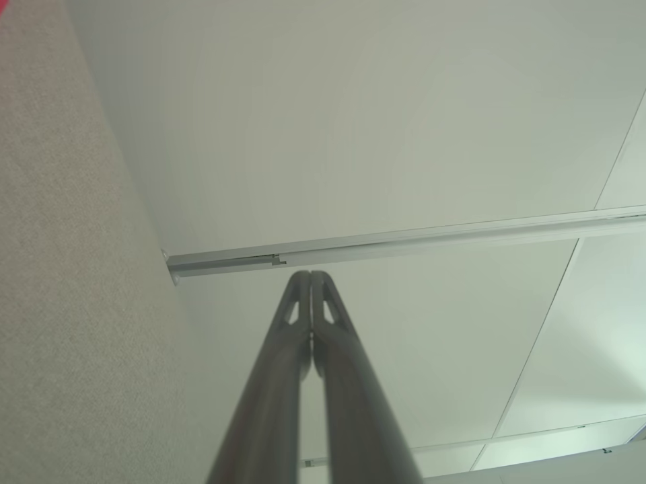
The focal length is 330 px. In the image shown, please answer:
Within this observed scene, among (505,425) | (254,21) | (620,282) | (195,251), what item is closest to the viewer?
(254,21)

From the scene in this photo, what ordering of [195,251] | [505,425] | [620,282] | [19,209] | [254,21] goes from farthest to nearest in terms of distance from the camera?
[505,425] → [620,282] → [195,251] → [254,21] → [19,209]

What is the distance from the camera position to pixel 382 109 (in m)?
0.621

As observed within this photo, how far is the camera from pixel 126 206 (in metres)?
0.335

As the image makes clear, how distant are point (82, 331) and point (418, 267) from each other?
72.9 cm

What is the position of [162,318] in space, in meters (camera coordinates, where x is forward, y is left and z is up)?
(0.375, 0.186, -0.089)

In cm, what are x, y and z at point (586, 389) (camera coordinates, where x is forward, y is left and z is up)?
(119.9, -98.8, -55.3)

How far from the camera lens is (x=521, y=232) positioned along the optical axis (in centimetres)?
78.2

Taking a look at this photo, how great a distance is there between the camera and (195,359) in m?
0.474

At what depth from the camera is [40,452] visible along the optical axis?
177mm

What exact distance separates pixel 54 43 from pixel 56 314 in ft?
0.709

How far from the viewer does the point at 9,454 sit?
0.158 meters

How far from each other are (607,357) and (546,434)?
50.0 cm

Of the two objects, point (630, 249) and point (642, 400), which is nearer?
point (630, 249)

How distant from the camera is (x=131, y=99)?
1.838 feet

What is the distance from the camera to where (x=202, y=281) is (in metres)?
0.800

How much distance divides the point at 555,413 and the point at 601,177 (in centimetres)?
104.0

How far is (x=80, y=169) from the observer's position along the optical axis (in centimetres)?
26.2

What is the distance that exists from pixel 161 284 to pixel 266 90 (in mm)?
378

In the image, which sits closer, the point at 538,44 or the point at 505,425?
the point at 538,44

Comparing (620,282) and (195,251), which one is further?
(620,282)

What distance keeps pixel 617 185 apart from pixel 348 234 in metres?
0.609

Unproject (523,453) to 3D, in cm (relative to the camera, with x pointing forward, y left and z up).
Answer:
(143.7, -90.7, -95.8)
